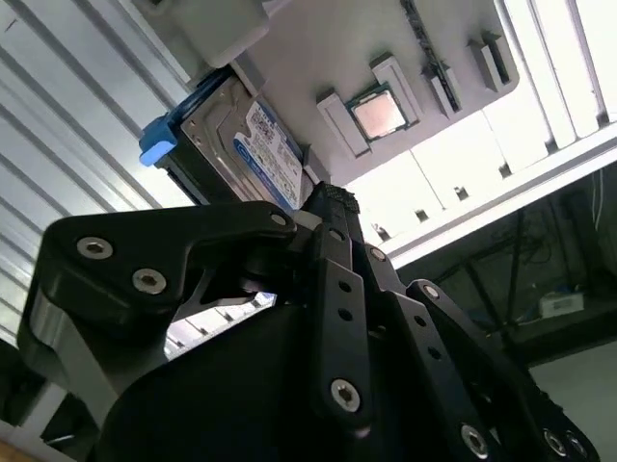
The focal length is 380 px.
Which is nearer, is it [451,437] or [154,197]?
[451,437]

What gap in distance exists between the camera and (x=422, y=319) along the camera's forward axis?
0.313 ft

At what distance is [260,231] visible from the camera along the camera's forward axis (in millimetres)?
104

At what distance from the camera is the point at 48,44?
0.939ft

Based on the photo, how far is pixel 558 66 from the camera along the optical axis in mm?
285

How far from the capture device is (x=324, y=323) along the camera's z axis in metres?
0.077

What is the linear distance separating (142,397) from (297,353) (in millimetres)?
30

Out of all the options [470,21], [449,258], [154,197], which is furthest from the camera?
[449,258]

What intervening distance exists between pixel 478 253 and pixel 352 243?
1.348 metres

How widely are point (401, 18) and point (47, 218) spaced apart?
1.192 ft

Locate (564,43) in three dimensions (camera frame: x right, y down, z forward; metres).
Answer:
(0.189, -0.136, 0.277)

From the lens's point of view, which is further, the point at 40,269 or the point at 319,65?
the point at 319,65

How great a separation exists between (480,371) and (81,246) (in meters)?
0.097

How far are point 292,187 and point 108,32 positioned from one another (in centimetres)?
18.6

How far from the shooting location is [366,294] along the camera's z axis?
0.362 feet

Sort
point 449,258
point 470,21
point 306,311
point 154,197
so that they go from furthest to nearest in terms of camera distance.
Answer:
point 449,258
point 154,197
point 470,21
point 306,311

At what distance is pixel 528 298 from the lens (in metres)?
1.436

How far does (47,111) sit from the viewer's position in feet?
1.029

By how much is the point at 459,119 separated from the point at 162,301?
0.291m

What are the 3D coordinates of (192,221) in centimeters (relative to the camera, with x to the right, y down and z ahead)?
(-2.8, -0.2, 9.3)

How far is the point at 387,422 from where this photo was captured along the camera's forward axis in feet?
0.233

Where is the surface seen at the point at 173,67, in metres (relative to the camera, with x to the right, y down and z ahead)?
(-0.103, -0.125, 0.293)

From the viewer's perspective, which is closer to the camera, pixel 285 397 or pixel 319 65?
pixel 285 397
